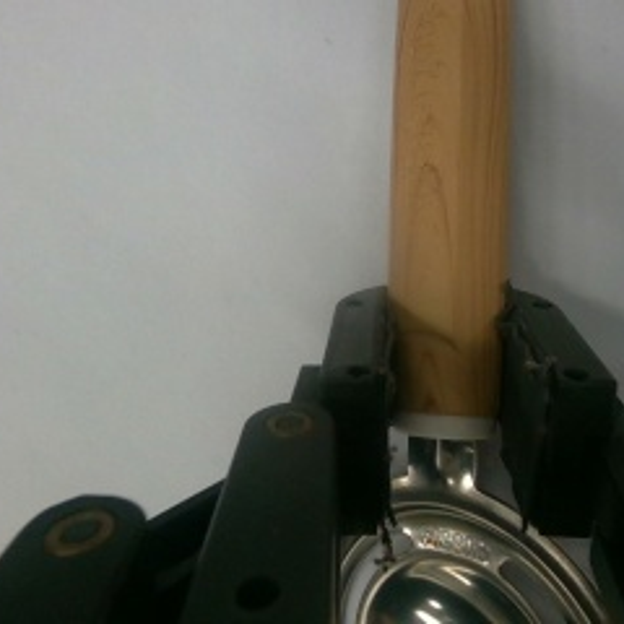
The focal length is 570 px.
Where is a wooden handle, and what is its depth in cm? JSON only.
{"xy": [451, 154], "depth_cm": 8.9}
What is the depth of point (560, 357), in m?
0.08
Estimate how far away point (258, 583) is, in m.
0.05
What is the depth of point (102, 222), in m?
0.13
